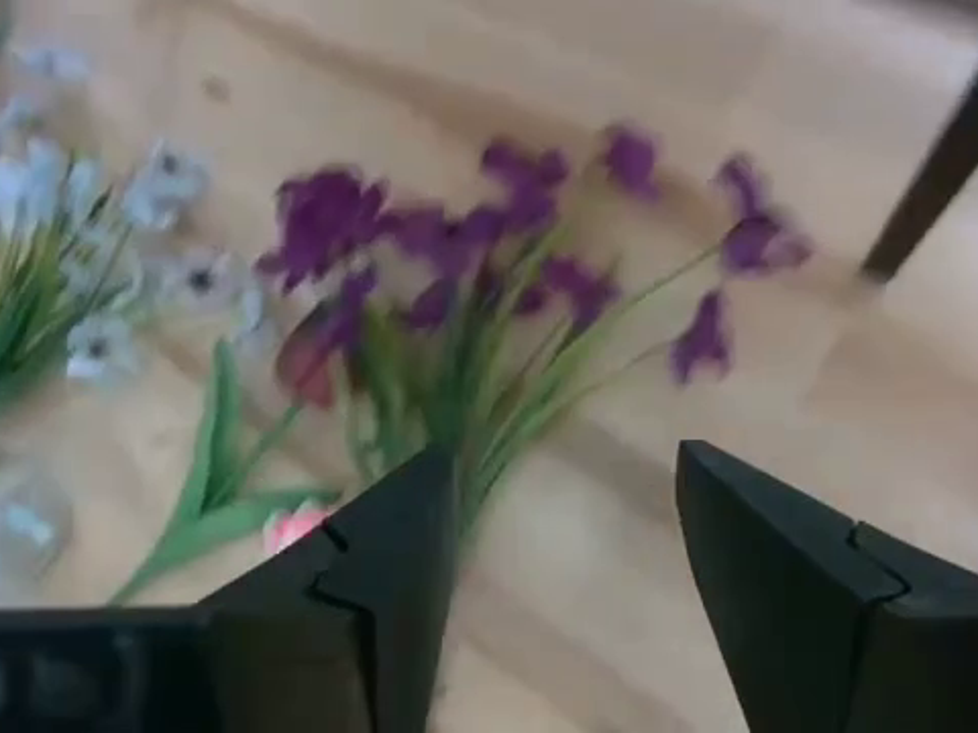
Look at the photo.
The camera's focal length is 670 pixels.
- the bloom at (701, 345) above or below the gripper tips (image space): above
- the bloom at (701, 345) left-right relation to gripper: right
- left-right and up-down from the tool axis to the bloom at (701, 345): 58 mm to the right, 27 mm down
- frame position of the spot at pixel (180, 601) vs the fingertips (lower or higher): lower
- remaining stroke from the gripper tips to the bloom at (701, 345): 143 mm
